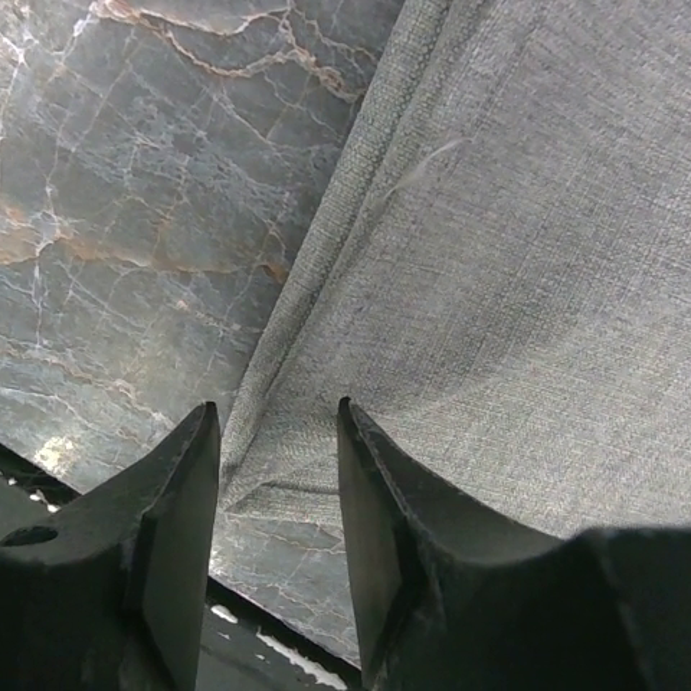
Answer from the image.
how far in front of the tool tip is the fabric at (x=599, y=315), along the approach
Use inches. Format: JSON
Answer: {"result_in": 1.1}
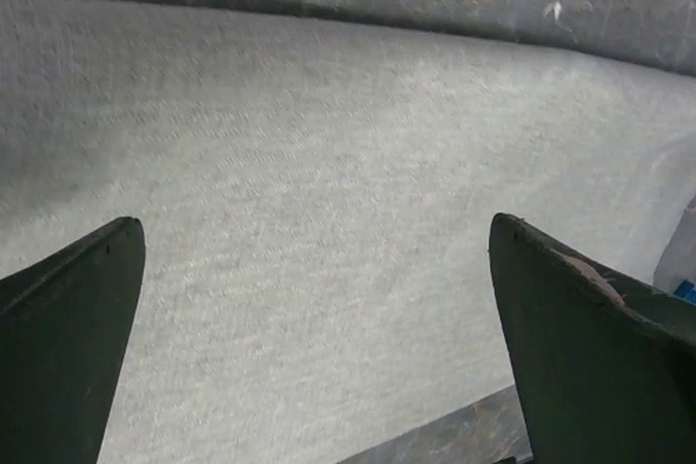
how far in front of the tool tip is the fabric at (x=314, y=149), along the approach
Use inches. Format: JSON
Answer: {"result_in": 2.4}
